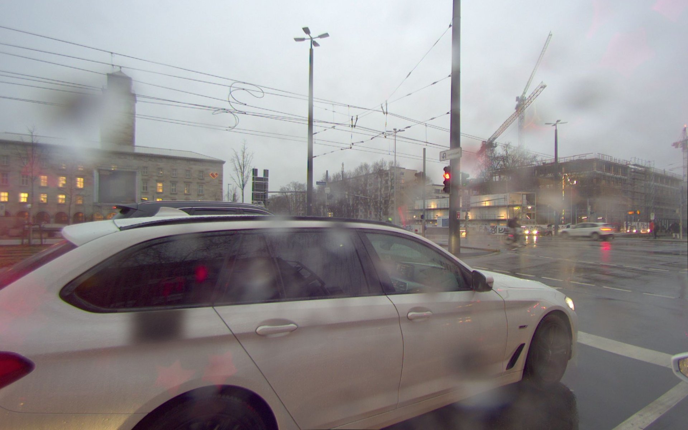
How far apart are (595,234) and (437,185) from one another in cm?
2522

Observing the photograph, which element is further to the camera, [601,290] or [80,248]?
[601,290]

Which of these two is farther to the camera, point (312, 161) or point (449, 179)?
point (312, 161)

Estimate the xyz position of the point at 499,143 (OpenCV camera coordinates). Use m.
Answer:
(6.07, -2.83, 14.03)

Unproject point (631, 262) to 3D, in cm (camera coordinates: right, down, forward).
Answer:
(951, 145, 1179)

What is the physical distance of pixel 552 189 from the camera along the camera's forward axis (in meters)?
46.6

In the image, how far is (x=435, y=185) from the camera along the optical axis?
15.1 meters

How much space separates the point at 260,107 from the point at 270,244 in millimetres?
758

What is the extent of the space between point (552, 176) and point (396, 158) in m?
40.5

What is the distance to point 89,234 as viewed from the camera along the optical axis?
1685mm

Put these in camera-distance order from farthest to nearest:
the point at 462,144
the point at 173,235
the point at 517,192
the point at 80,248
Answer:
the point at 517,192, the point at 462,144, the point at 173,235, the point at 80,248

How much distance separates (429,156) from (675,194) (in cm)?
3649

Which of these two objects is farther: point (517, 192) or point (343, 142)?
point (517, 192)

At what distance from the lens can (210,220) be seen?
6.56 feet

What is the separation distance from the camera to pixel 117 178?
46.8 meters

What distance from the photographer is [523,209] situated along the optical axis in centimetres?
7472

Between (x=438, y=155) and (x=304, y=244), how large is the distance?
45.1ft

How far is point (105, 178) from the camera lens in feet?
151

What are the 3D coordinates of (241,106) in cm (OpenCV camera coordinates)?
(-60, -61, 201)

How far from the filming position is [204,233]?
193 centimetres

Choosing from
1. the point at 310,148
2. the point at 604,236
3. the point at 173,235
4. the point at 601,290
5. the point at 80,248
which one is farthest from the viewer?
the point at 604,236

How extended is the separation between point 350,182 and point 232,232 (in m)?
21.7

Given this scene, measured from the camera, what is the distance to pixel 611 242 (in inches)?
1220
